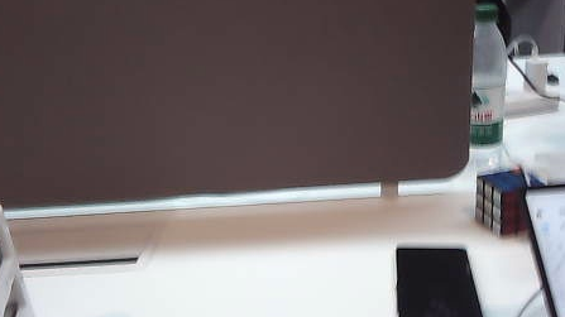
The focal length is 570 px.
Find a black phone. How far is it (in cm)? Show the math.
Location: (440, 296)
Endpoints: (396, 299), (478, 299)
Size in the image = 478 − 396 = 82 px
Actual size ≈ 7.3 cm
Depth = focal length × actual size ÷ size in the image = 570 × 7.3 ÷ 82 = 50.7 cm
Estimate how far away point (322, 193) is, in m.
0.779
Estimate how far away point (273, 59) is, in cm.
67.7
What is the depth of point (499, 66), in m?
0.762
